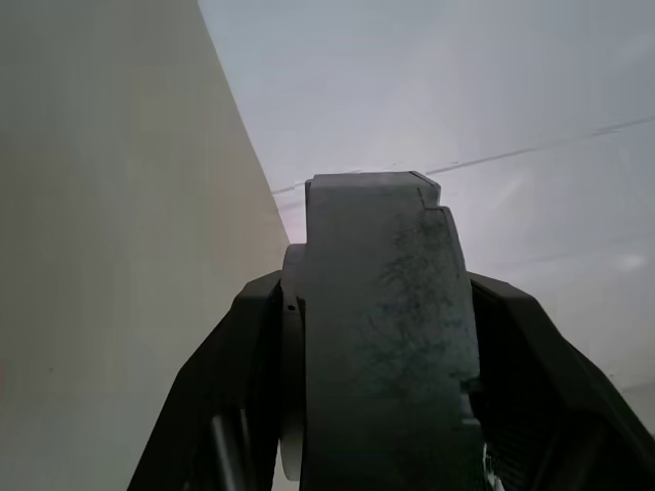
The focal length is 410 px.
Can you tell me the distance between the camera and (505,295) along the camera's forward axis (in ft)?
0.246

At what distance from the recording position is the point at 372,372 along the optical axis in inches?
2.50

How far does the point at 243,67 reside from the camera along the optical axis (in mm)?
604

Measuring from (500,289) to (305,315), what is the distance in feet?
0.130

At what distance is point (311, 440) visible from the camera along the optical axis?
6.1cm

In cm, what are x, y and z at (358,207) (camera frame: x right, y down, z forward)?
(0.6, -0.9, 8.0)

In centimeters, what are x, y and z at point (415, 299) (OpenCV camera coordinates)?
(1.5, 0.8, 6.9)

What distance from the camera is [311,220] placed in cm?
7.8

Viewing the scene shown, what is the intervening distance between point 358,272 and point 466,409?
0.028m

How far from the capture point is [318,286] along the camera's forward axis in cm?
7.1

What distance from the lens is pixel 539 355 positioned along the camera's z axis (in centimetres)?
6.3

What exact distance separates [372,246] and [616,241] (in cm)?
94.1

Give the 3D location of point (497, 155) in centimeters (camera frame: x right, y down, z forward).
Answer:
(26.7, -15.0, 62.3)

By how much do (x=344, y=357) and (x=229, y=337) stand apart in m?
0.020

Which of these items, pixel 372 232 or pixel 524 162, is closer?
pixel 372 232

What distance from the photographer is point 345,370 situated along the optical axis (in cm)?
6.4

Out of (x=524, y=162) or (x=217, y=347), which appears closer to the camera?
(x=217, y=347)

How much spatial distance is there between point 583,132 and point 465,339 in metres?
0.668

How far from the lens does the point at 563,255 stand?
0.811 m

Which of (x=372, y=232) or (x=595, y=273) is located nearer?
(x=372, y=232)

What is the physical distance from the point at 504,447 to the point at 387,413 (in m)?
0.026
